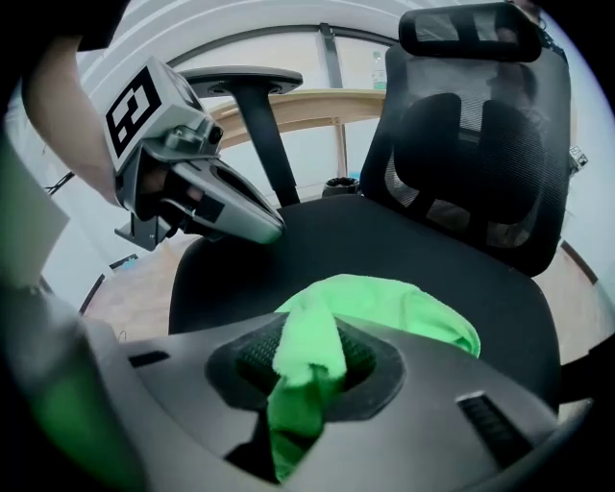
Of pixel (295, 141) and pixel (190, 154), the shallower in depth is pixel (190, 154).
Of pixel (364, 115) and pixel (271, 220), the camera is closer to pixel (271, 220).
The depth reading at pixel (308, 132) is 118.4cm.
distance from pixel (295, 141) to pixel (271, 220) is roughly 146.6cm
